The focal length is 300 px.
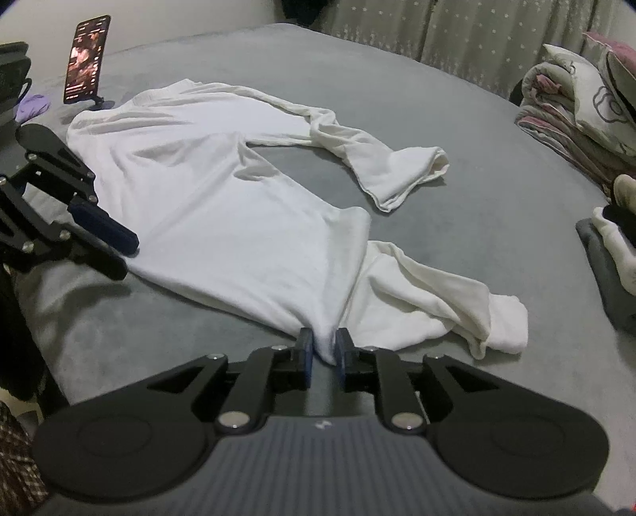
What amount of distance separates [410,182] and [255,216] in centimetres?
15.3

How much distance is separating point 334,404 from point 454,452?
0.352 ft

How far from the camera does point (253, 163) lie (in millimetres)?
266

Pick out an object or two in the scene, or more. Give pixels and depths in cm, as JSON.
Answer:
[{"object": "stand", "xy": [99, 103], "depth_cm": 36.8}]

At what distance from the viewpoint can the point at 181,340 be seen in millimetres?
151

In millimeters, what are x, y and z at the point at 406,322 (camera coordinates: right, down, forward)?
(53, 36, 177)

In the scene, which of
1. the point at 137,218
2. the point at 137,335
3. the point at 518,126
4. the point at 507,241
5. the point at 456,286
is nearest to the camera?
the point at 137,335

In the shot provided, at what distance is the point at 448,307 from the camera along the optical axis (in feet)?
0.579

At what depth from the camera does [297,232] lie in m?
0.220

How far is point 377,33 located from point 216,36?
1613 millimetres

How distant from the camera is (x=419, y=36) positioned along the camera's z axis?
1.728 m

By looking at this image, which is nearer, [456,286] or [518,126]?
[456,286]

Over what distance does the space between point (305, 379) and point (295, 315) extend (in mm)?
76

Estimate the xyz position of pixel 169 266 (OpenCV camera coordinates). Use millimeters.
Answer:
(-101, 2, 179)

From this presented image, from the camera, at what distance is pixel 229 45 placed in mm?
762

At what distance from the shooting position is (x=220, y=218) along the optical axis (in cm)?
21.7

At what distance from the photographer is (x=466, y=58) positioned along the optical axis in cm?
164.7

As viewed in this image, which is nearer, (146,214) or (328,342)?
(328,342)
